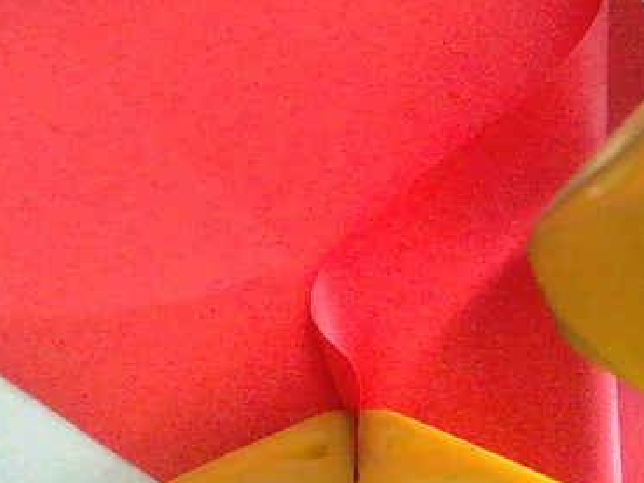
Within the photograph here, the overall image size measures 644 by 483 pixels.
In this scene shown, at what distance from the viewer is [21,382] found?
3.36 inches

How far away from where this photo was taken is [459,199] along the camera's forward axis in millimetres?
97

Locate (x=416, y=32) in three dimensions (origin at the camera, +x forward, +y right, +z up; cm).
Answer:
(9.4, 1.3, 2.9)

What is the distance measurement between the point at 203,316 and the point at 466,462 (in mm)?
37

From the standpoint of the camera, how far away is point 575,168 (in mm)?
101

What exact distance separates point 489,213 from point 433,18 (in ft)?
0.10

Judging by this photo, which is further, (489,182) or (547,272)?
(489,182)

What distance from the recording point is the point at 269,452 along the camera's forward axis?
80mm

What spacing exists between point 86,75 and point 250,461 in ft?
0.16

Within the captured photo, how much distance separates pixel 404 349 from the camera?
0.317 feet

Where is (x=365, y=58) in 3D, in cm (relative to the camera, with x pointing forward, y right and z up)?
(9.2, 0.6, 2.5)

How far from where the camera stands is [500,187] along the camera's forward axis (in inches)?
3.88

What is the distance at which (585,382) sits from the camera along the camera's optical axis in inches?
4.13

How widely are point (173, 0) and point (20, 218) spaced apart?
0.03 m

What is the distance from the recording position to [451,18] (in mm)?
95

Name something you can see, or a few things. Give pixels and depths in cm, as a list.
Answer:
- red paper [171, 54]: 8.6 cm

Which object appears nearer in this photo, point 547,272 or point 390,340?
point 547,272
